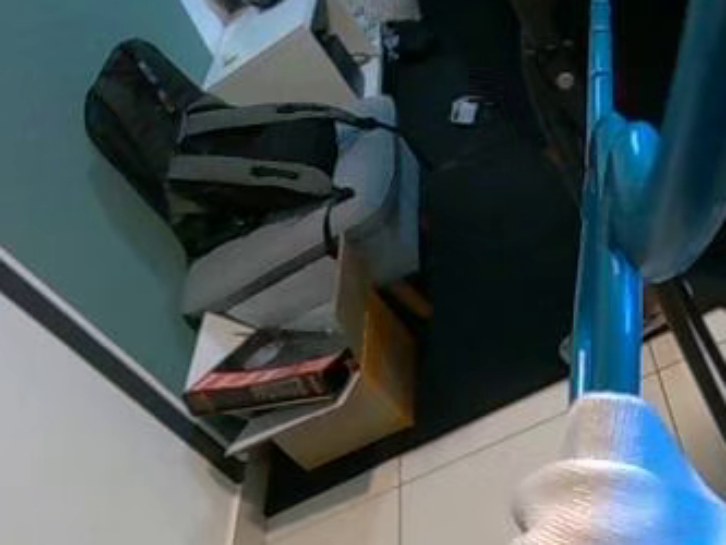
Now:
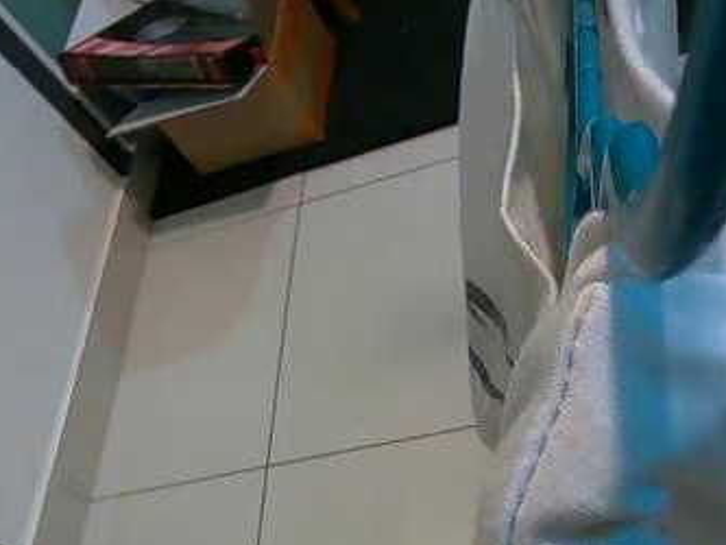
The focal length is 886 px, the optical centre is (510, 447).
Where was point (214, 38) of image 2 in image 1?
[312, 356]
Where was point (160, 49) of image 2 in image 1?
[267, 374]
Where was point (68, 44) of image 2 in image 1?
[189, 383]
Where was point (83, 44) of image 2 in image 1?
[202, 381]
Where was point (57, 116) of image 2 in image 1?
[181, 443]
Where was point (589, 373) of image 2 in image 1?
moved
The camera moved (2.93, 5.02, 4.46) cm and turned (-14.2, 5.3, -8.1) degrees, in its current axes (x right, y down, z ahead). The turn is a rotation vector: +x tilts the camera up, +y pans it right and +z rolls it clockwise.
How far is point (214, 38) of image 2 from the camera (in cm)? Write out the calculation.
Same point in image 1: (312, 356)
Lens distortion: small
Without the rotation = (312, 356) rotated by (14.2, -5.3, 8.1) degrees = (241, 82)
Shift in y = 82 - 38 = 44 px
Pixels from centre = 82 - 447 = -365 px
Depth = (focal length * move down - pixels from centre * move ahead) / shift = (886 * 5.02 - (-365) * 4.46) / 44 = (4447.72 - (-1627.9)) / 44 = 6075.62 / 44 = 138.1 cm
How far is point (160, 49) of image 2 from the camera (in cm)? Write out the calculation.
Same point in image 1: (267, 374)
Lens distortion: small
Without the rotation = (267, 374) rotated by (14.2, -5.3, 8.1) degrees = (189, 94)
Shift in y = 94 - 49 = 45 px
Pixels from centre = 94 - 447 = -353 px
Depth = (focal length * move down - pixels from centre * move ahead) / shift = (886 * 5.02 - (-353) * 4.46) / 45 = (4447.72 - (-1574.38)) / 45 = 6022.1 / 45 = 133.8 cm
